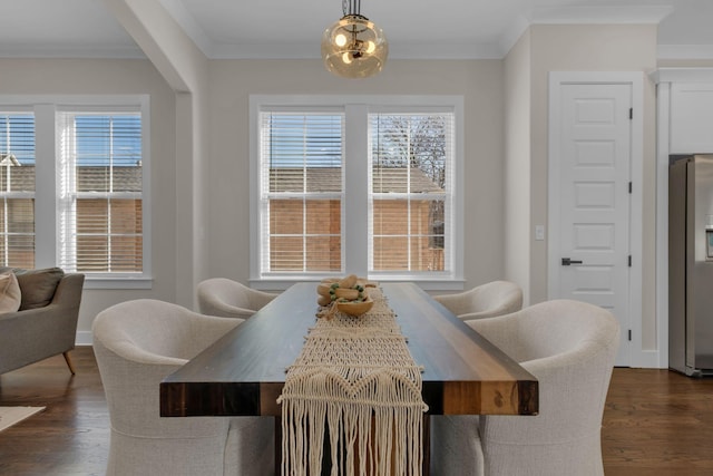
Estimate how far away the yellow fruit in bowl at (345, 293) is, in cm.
194.2
